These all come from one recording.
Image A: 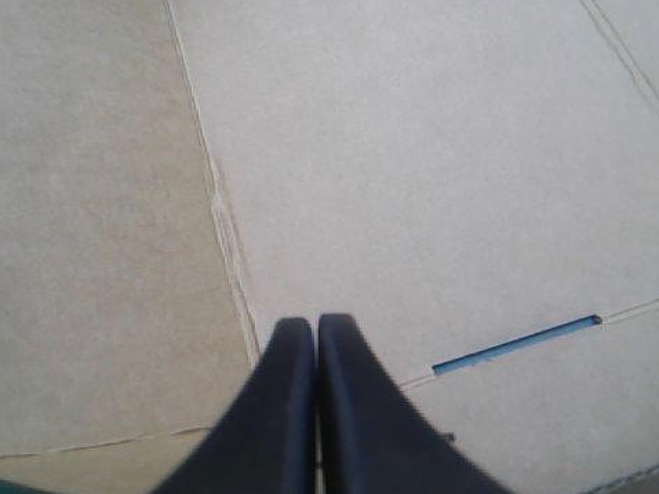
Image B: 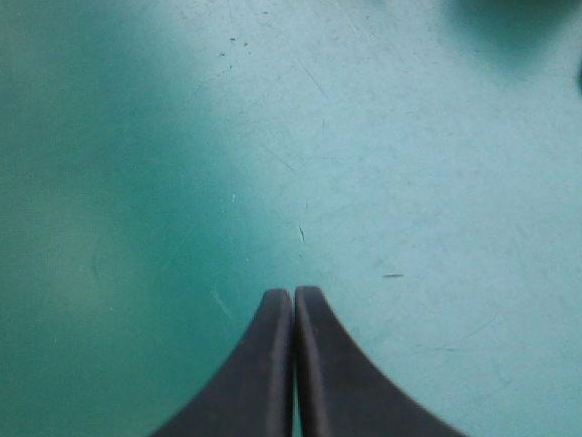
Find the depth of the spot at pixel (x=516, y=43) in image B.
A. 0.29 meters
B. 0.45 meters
A. 0.29 meters

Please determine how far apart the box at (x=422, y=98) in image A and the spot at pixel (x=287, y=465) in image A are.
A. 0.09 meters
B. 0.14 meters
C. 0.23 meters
C. 0.23 meters

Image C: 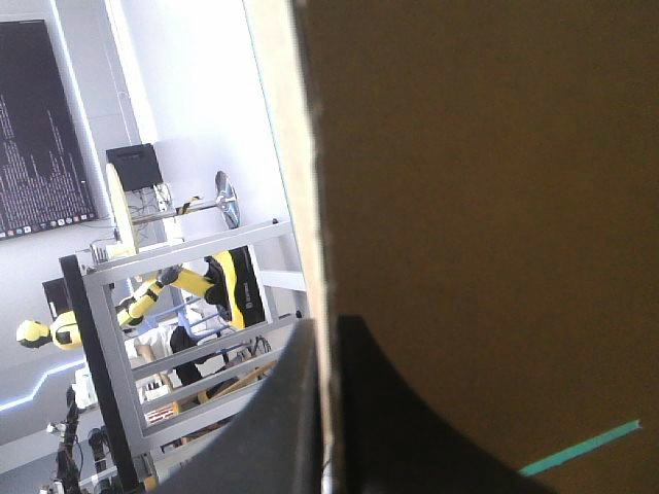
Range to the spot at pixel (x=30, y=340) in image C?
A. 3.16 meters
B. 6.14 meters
A. 3.16 meters

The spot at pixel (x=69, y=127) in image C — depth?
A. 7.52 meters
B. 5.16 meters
B. 5.16 meters

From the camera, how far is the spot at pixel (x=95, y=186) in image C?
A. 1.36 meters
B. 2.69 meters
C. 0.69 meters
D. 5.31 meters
D. 5.31 meters

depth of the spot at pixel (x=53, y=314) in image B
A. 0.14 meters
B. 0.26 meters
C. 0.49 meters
B. 0.26 meters

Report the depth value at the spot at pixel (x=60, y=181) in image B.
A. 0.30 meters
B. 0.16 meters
A. 0.30 meters

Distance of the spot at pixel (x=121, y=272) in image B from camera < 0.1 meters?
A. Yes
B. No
B. No

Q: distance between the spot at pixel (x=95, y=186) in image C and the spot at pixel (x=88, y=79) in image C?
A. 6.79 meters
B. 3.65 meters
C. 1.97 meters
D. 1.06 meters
D. 1.06 meters

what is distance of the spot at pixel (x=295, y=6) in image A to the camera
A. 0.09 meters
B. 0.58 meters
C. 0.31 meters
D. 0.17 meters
C. 0.31 meters

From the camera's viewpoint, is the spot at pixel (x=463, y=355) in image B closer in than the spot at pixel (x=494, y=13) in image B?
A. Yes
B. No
A. Yes

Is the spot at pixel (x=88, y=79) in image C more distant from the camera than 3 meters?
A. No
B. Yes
B. Yes

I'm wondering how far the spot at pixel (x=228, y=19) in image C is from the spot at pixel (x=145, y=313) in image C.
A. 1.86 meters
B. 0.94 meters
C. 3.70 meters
A. 1.86 meters

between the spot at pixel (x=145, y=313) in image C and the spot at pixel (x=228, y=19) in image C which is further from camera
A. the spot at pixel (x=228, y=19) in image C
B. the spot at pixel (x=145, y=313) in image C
B. the spot at pixel (x=145, y=313) in image C

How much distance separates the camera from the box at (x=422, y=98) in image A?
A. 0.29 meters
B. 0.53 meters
A. 0.29 meters

